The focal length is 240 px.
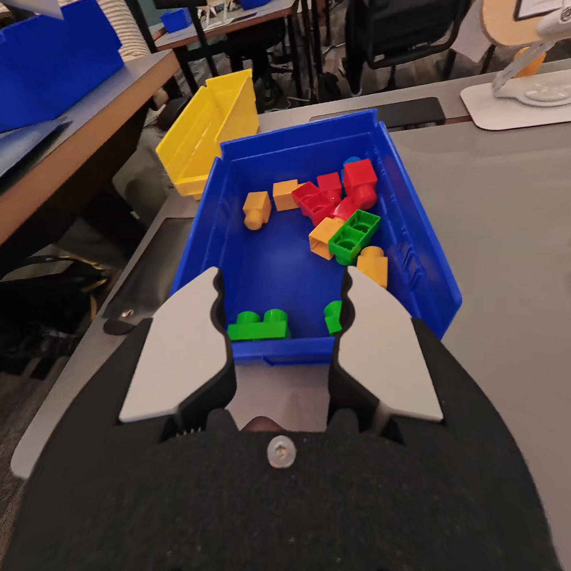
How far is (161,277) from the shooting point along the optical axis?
354 mm

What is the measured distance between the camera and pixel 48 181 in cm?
31.2

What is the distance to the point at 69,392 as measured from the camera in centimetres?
29.0

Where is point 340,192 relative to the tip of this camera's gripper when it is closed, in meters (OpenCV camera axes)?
(0.079, -0.124, 0.200)

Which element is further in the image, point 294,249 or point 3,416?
point 3,416

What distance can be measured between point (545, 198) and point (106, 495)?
462 millimetres

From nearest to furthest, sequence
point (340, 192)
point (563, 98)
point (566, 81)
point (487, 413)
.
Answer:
point (487, 413)
point (340, 192)
point (563, 98)
point (566, 81)

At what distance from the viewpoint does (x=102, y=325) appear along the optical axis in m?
0.337

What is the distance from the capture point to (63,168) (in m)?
0.329

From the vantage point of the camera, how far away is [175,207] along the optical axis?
45.7cm

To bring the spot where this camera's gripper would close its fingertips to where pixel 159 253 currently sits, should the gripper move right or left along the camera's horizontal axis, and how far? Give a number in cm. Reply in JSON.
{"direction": "left", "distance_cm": 20.2}

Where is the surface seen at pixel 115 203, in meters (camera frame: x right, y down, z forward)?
(-0.341, -0.164, 0.481)

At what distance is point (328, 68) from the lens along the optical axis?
2621 mm

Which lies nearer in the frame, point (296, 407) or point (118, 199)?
point (296, 407)

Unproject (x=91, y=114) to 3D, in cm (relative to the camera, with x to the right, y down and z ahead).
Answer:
(-30.4, -26.7, 37.5)

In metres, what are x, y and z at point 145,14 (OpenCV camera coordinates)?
(-2.142, -4.158, 3.675)

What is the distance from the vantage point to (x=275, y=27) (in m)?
1.826

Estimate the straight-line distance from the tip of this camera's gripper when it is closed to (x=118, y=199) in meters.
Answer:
0.512

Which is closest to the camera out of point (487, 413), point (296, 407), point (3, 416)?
point (487, 413)

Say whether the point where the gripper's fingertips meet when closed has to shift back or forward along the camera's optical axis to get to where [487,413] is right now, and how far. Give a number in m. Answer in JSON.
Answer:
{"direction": "back", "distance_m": 0.084}

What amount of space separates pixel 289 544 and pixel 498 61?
3.151m

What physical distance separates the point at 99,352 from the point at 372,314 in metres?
0.363

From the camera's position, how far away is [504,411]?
19.6 cm

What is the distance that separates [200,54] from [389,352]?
2713mm

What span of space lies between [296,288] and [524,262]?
25.0 cm

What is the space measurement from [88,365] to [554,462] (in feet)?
1.529
